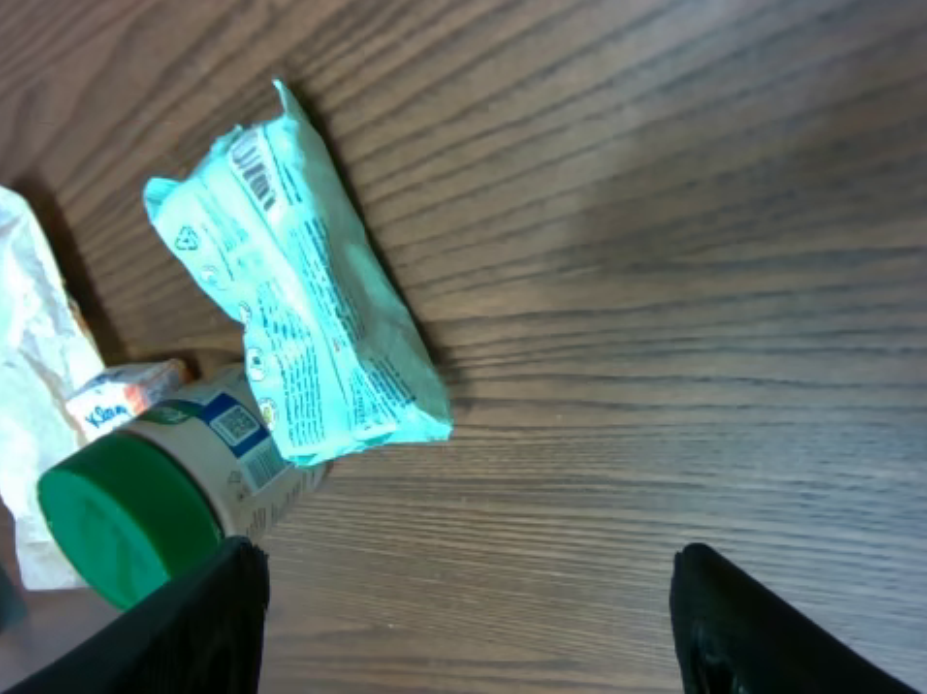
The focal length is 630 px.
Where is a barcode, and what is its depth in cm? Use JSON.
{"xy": [245, 152], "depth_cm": 19.5}
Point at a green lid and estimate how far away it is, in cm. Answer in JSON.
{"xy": [125, 506], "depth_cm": 19.6}
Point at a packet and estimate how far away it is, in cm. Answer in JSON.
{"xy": [258, 225], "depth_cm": 20.4}
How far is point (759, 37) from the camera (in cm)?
14.2
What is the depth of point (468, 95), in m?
0.178
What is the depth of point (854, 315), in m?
0.158
